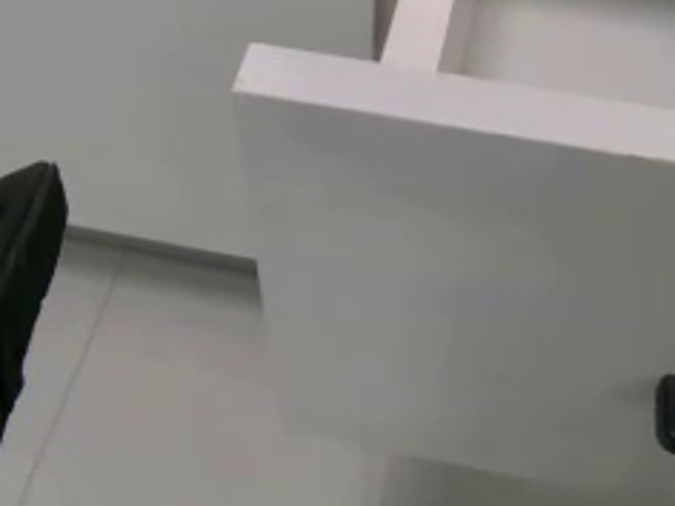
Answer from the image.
**Question:** For this photo, is the point at [127, 224] or the point at [582, 204] closer to the camera?
**Answer:** point at [582, 204]

**Question:** Please tell me the depth of the point at [121, 81] as seen from the camera. I need it in centimetres. Number only.
**Answer:** 50.3

**Question:** Say which is more distant from the camera: the point at [141, 473] or the point at [630, 167].
**Answer:** point at [141, 473]

**Question:** Is distance camera to the point at [15, 501] smaller than 40 cm? True or false?
**Answer:** false

**Question:** How far would I have to move to get from the point at [121, 81] to the point at [15, 501] in a straight line, in centimetres? Number only.
**Answer:** 42.7

**Question:** Camera-to-point at [181, 330] range, in centimetres? Number only.
**Answer:** 84.9

